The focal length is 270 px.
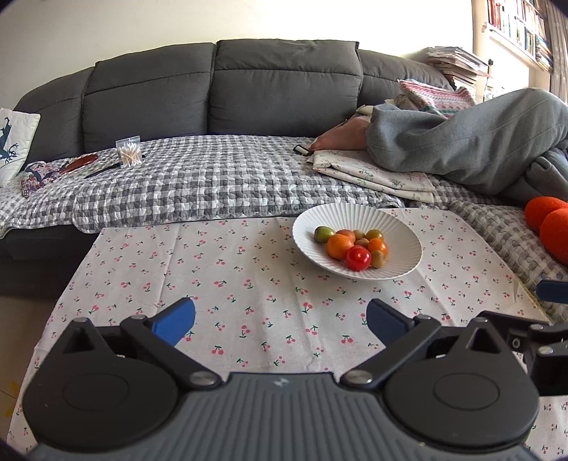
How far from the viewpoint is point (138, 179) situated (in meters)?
0.531

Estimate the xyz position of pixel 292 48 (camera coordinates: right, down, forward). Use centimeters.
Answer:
(5.0, -77.5, 87.5)

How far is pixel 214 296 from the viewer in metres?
0.360

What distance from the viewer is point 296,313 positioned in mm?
338

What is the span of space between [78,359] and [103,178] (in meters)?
0.652

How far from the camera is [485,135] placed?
520mm

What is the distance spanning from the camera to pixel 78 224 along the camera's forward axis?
18.59 inches

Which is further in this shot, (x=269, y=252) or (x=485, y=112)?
(x=485, y=112)

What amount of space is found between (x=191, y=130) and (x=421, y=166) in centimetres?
81.2

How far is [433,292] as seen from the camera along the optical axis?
0.361 meters

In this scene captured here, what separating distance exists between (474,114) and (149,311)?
0.856 meters

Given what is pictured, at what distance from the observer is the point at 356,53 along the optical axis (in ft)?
3.019

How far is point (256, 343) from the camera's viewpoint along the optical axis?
29.7cm

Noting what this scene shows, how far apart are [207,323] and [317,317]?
144 millimetres

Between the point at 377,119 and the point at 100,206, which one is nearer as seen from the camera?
the point at 100,206

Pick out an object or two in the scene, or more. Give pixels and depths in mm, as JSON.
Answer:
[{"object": "ribbed white plate", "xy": [405, 233], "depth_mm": 437}, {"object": "cherry-print cloth", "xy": [248, 269], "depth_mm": 406}, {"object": "fruits", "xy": [351, 244], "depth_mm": 398}]

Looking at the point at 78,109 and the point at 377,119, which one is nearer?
the point at 377,119

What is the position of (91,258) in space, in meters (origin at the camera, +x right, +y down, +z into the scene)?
(-0.359, 0.038, 0.410)
